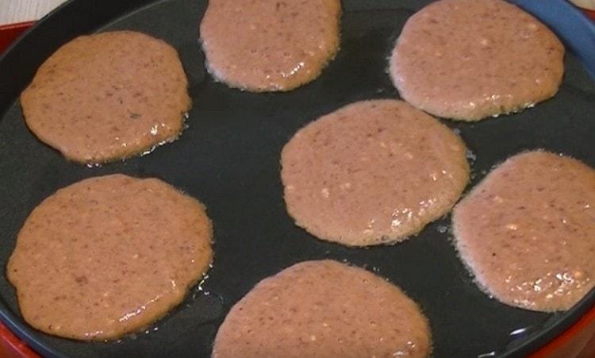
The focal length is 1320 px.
Input: Please tell me the depth of the round pancake near (108, 255) as seen from the camera. Use cm.
Output: 64.8 cm.
Input: Give me the direct distance from the round pancake near (108, 255) to point (44, 71). Use cm.
Output: 13.2 cm.
Input: Tell me the distance from the camera to point (395, 152). Use cm.
Output: 67.4 cm.
